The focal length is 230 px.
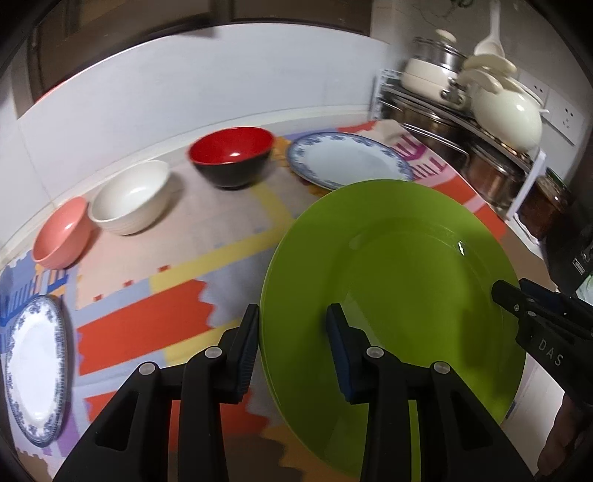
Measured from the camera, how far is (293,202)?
29.2 centimetres

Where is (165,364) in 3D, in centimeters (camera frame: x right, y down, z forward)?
(-11.2, 9.9, 15.9)

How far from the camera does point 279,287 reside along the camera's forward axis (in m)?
0.11

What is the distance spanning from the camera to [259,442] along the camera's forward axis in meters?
0.12

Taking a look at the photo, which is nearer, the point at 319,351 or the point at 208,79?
the point at 319,351

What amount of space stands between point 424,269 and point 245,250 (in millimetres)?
175

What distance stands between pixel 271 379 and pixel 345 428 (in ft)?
0.15

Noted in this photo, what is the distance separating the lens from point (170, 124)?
0.972 ft

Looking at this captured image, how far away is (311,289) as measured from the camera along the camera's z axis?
122mm

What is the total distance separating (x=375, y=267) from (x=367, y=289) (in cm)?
1.7

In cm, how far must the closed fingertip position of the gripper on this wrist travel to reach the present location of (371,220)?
8.3

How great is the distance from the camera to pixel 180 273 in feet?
0.72

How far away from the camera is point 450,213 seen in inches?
6.08

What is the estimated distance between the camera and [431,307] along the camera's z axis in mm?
133

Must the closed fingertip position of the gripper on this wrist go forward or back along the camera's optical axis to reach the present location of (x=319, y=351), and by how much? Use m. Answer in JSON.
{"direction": "back", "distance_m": 0.024}

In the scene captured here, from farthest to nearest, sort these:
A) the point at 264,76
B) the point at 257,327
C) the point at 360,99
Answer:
the point at 360,99, the point at 264,76, the point at 257,327

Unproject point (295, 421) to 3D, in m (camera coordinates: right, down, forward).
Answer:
(0.001, 0.076, 0.081)

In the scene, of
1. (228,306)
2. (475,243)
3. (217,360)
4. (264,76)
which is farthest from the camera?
(264,76)

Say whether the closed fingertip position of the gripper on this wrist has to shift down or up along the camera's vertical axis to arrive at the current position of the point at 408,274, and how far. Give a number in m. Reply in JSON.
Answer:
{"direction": "up", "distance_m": 0.019}

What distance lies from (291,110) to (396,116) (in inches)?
9.23

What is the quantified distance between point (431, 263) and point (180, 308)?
0.22m

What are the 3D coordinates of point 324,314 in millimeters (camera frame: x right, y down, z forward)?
(17, 34, 120)

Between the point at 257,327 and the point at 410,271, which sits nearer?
the point at 257,327

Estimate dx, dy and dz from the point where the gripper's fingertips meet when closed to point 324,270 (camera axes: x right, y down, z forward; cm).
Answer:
(1.8, -2.4, 0.0)

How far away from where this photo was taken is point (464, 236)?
149 millimetres

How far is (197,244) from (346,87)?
45.3 cm

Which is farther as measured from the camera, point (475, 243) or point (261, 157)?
point (261, 157)
